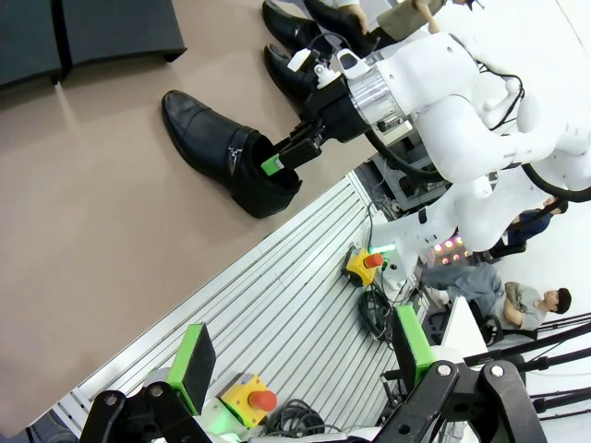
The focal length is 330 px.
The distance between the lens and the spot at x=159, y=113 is 50 centimetres.
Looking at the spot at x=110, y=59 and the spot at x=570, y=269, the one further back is the spot at x=570, y=269.
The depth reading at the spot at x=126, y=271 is 39 centimetres.
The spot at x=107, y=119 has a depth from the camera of 43 centimetres.
